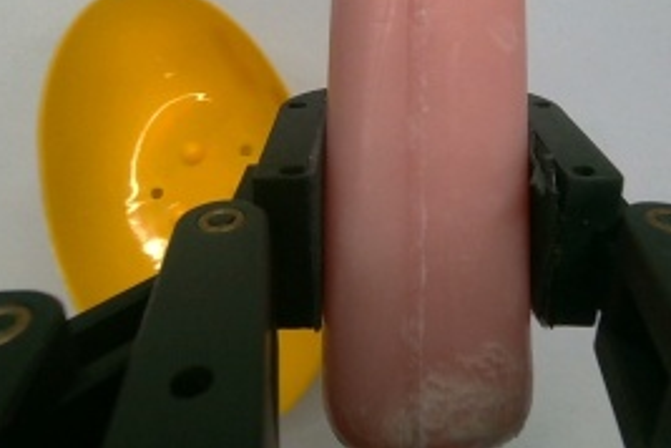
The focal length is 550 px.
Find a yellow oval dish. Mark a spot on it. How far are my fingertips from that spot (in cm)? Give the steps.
Where the fingertips would meet: pixel (403, 125), depth ≈ 10.8 cm
Yellow oval dish: pixel (154, 149), depth ≈ 17.6 cm
Forward = object depth − fingertip depth = 17.6 − 10.8 = 6.8 cm
Right of the fingertips ≈ -7.8 cm
Down from the fingertips ≈ 0.5 cm
Total distance = √(forward² + right² + down²) = √(6.8² + (-7.8)² + 0.5²) = 10.4 cm
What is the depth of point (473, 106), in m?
0.080
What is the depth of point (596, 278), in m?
0.081
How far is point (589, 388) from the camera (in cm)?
19.0
